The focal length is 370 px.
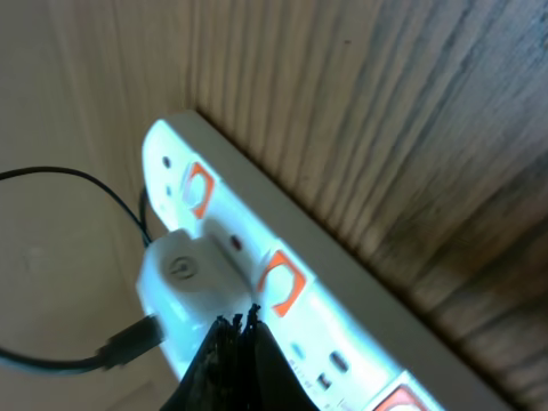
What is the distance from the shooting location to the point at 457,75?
0.083 m

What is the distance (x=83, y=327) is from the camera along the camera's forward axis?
741mm

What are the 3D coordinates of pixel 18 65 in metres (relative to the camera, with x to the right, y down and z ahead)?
(-0.254, -0.140, 0.349)

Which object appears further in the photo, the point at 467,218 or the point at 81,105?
the point at 81,105

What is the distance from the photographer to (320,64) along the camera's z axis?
11.0 cm

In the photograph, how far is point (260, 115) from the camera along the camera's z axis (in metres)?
0.142

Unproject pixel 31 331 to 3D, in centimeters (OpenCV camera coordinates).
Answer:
(-44.4, 23.1, 64.4)

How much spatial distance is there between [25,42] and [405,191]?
39.5 centimetres

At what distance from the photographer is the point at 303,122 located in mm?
125

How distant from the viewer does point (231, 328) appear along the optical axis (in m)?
0.086

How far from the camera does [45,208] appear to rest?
19.07 inches

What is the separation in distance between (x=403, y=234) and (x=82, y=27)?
0.965 ft

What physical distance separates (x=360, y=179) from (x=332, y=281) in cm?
3.4

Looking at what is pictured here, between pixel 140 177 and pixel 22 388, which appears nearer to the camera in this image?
pixel 140 177

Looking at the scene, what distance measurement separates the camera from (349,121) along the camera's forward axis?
110mm

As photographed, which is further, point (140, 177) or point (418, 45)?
point (140, 177)

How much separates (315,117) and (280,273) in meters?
0.054

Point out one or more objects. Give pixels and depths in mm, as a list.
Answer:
- white adapter (185, 280): 130 mm
